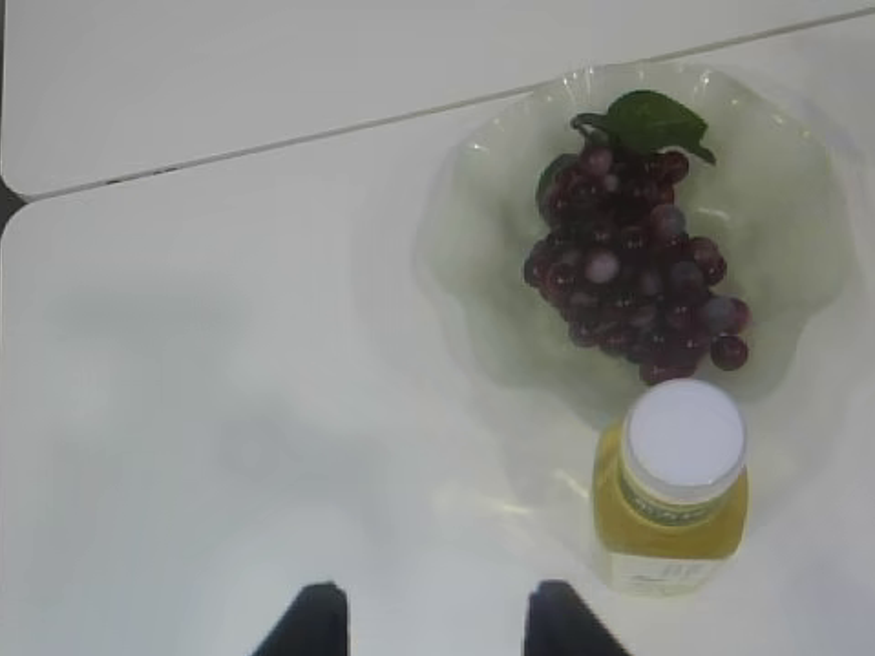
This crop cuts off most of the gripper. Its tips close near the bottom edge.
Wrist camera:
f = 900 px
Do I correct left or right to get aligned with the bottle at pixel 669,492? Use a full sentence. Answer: Measured against the claw, the bottle at pixel 669,492 lies right.
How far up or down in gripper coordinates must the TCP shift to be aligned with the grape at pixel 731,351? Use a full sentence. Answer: For the arm to point straight at the grape at pixel 731,351, its up/down shift in the tool frame is 6.8 centimetres down.
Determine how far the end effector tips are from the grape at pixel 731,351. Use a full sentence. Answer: Measured at the fingertips, my distance to the grape at pixel 731,351 is 38.8 centimetres.
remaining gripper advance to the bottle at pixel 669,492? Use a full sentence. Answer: The bottle at pixel 669,492 lies ahead of the gripper tips, along the gripper axis, by 17.1 centimetres.
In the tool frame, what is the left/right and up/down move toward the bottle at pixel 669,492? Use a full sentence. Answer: The alignment correction needed for the bottle at pixel 669,492 in the end effector's frame is 8.1 centimetres right and 6.2 centimetres down.
